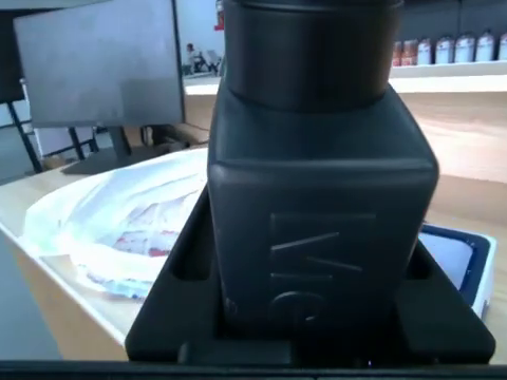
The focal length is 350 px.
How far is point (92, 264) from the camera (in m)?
0.417
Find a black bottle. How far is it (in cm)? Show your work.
Position in the image: (323, 164)
Edges: (208, 170), (437, 170)
Apparent size = 437 − 208 = 229 px
Real size ≈ 3.6 cm
Distance = focal length × real size / apparent size = 350 × 3.6 / 229 = 5.5 cm
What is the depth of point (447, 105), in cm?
54.0
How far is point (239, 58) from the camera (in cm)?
6.3
